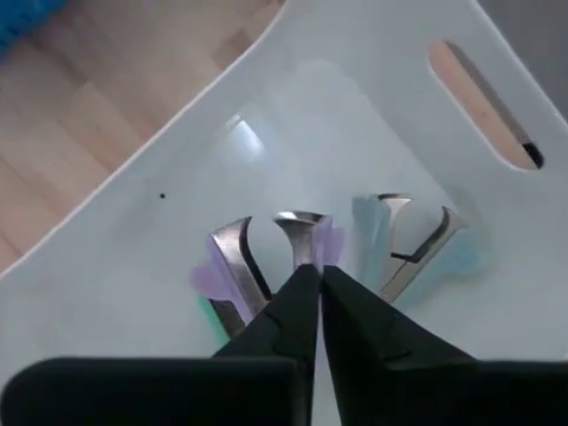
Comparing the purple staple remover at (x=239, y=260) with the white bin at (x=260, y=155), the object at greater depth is the white bin.
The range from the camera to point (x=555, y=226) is 13 cm.
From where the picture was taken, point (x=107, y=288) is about 17 cm away.
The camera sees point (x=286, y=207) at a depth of 18 cm.
